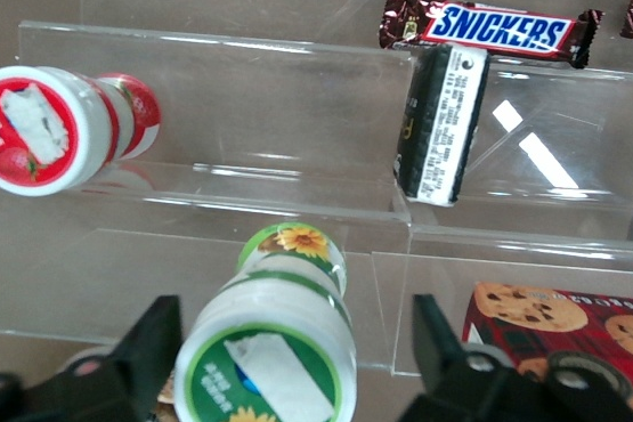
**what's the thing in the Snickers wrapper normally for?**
Eating as a snack

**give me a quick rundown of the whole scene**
Clear plastic bins hold a white container with red labels, a white container with green labels and flower pictures, and a red box with cookies pictured on it. A Snickers bar and a black package with a white barcode label sit near the top. Two black gripper fingers reach in from the bottom edge.

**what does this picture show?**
A gripper's black fingers over clear plastic trays holding a few packaged snacks and white containers with red or green labels.

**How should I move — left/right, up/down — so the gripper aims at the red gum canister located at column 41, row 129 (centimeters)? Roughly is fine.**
You'd go 11 cm left and 6 cm up.

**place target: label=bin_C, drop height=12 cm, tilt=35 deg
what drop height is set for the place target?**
The drop height is set to 12 cm.

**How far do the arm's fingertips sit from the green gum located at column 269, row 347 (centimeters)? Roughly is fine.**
Close to 3 cm.

